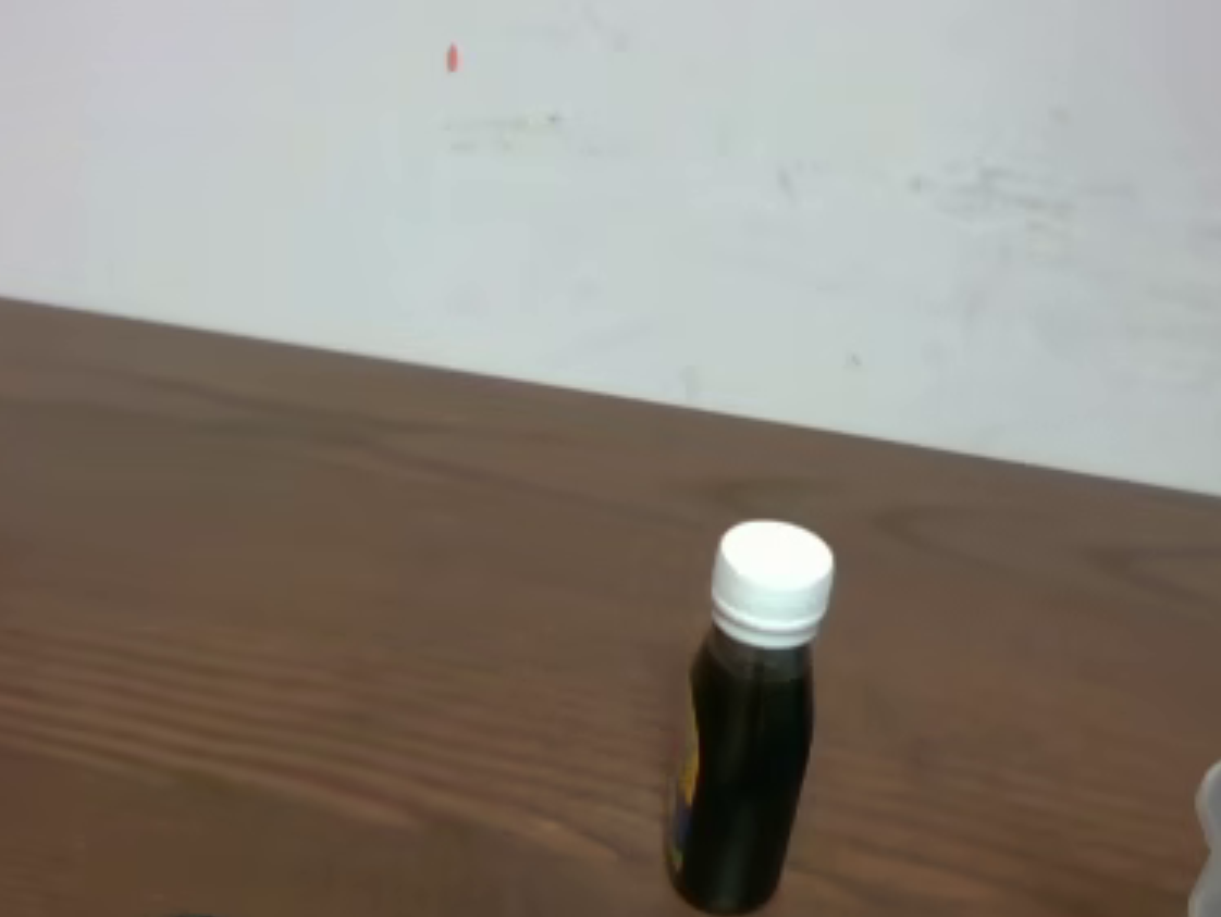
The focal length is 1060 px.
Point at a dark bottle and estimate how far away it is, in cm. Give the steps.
Location: (772, 572)
Edge pixels: (691, 709), (810, 728)
Span in the image = √((810 − 691)² + (728 − 709)²) = 121 px
True span ≈ 3.2 cm
Distance from the camera = focal length × true span ÷ span in the image = 1060 × 3.2 ÷ 121 = 28.0 cm
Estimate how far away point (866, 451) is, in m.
0.603
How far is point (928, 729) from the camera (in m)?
0.397
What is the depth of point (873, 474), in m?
0.579
